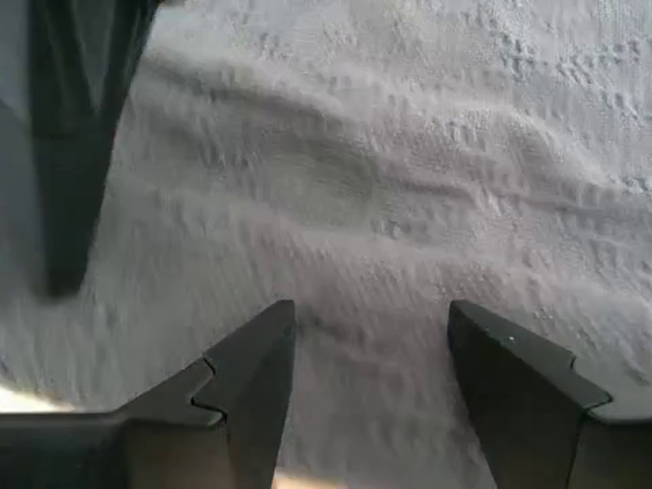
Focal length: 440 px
Measured from the camera, the farther of the spot at <55, 224> and the spot at <651, 394> is the spot at <55, 224>.
The spot at <405, 57> is more remote from the camera than the spot at <194, 299> by 35 millimetres.
In camera coordinates, the spot at <636, 423> has a depth of 51 millimetres.
The spot at <212, 201> is at a depth of 135 millimetres.
The real-world distance between the spot at <636, 72> and the spot at <194, 299> is approximately 175 millimetres.
The spot at <636, 72> has a depth from the camera of 159 millimetres.
